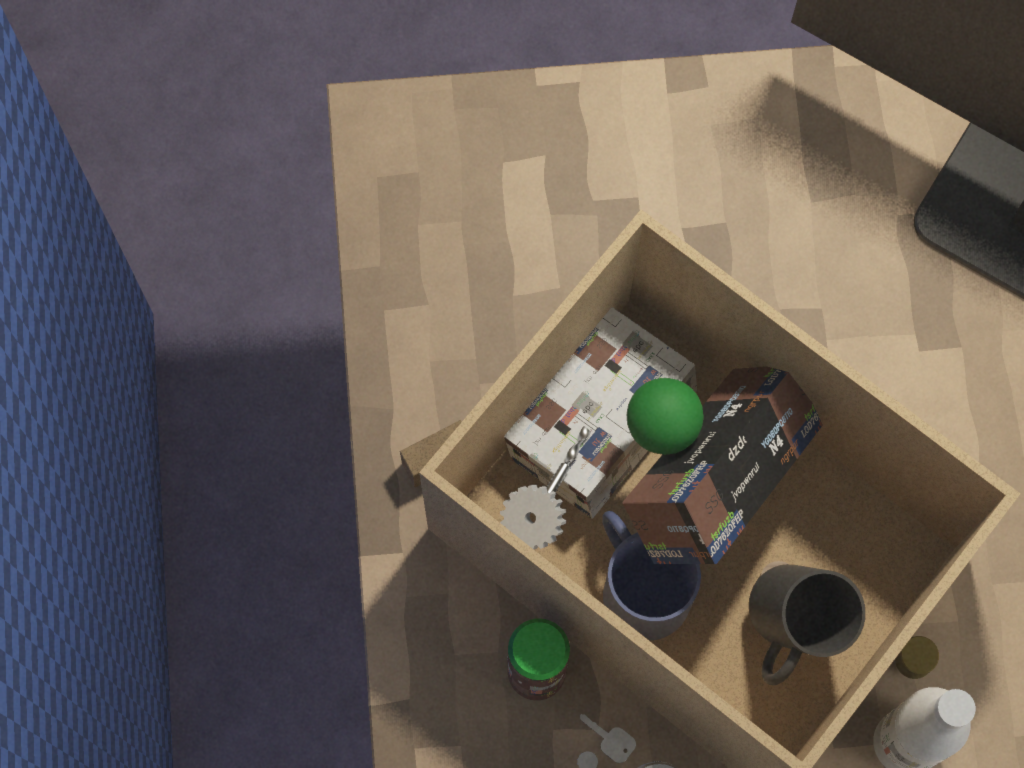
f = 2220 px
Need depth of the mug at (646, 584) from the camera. 2.04 m
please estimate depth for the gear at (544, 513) 1.96 m
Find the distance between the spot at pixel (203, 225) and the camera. 2.88 m
